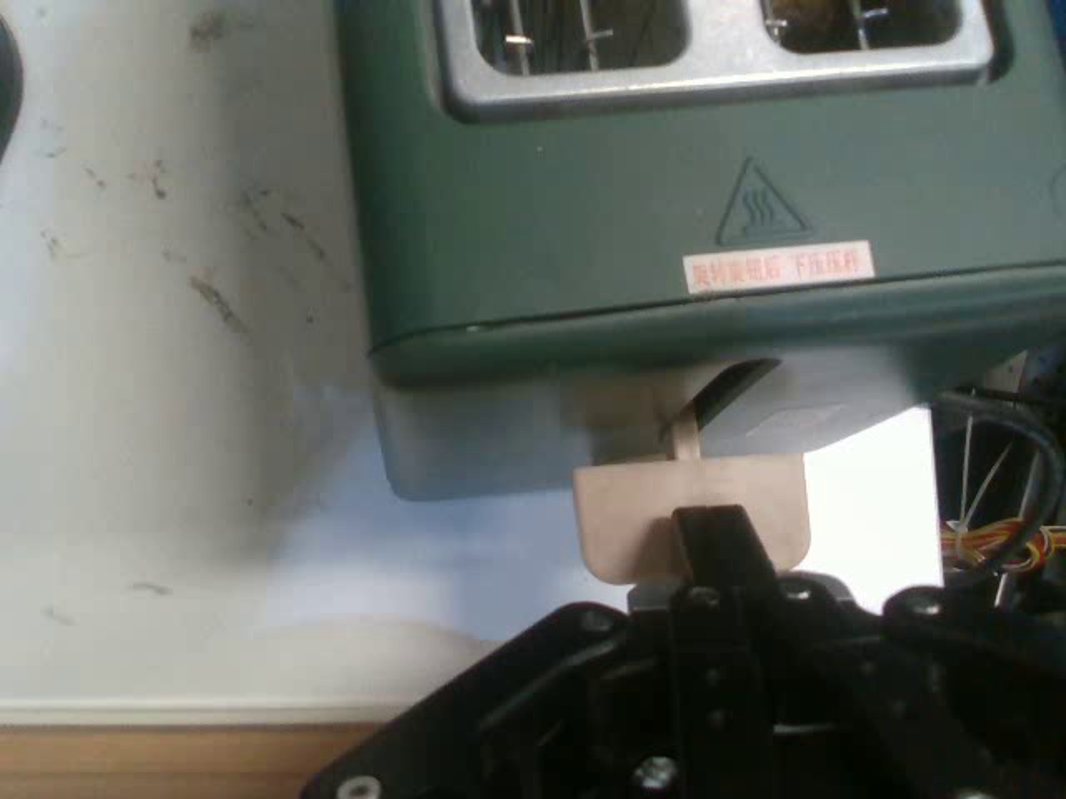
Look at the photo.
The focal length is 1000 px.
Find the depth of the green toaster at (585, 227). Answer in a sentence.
It's 15.7 centimeters away.
